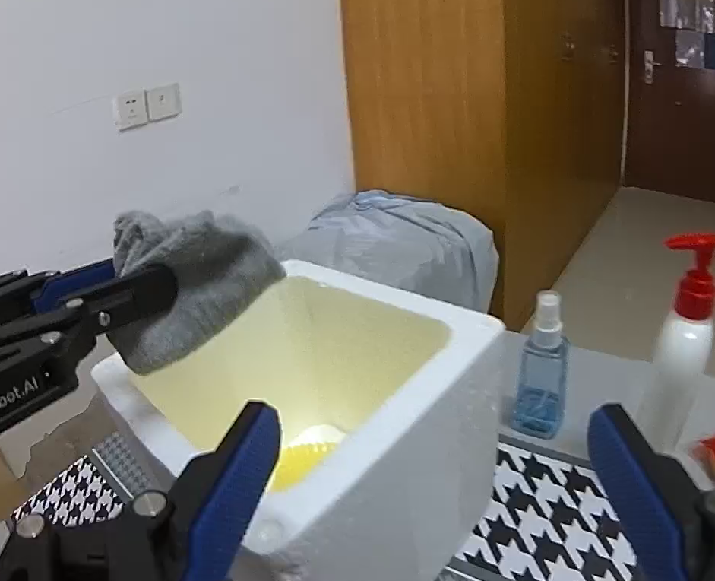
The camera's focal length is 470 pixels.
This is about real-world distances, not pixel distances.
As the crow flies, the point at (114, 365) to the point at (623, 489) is 0.26m.
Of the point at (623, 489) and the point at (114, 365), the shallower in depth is the point at (623, 489).
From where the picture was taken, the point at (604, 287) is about 1.97m away.
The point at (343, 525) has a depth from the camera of 0.16m.
